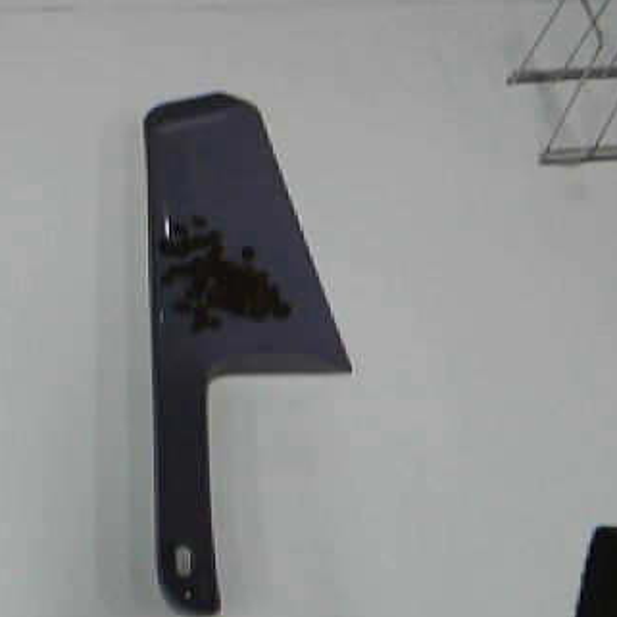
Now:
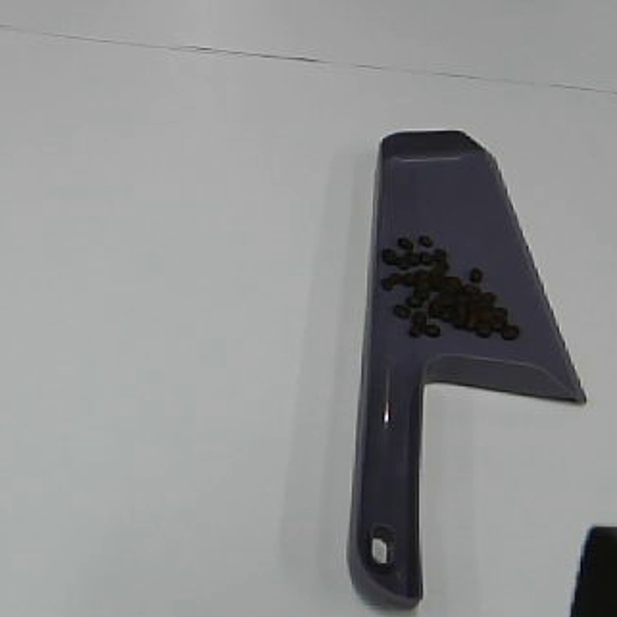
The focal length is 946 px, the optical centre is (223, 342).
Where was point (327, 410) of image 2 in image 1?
[124, 427]
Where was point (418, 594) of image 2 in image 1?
[217, 602]
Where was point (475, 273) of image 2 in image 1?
[247, 251]
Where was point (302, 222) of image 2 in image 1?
[80, 217]
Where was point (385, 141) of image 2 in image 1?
[148, 116]
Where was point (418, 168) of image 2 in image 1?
[185, 135]
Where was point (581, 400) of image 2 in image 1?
[348, 370]
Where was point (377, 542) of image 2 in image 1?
[180, 555]
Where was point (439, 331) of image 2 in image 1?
[219, 322]
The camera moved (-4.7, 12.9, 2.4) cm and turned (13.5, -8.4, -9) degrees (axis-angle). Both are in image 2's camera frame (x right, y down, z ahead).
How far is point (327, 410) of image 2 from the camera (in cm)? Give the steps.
In image 1: (124, 427)
Lens distortion: small
Corrected for the turn = (124, 427) rotated by (-13.5, 8.4, 9) degrees = (231, 653)
Shift in y = 653 - 410 = 243 px
Pixels from centre = 653 - 342 = 311 px
Depth = (focal length * move down - pixels from centre * move ahead) / shift = (946 * 12.9 - 311 * 2.4) / 243 = (12203.4 - 746.4) / 243 = 11457 / 243 = 47.1 cm
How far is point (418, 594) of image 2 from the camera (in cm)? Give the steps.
In image 1: (217, 602)
Lens distortion: small
Corrected for the turn = (217, 602) rotated by (-13.5, 8.4, 9) degrees = (299, 873)
Shift in y = 873 - 594 = 279 px
Pixels from centre = 873 - 342 = 531 px
Depth = (focal length * move down - pixels from centre * move ahead) / shift = (946 * 12.9 - 531 * 2.4) / 279 = (12203.4 - 1274.4) / 279 = 10929 / 279 = 39.2 cm
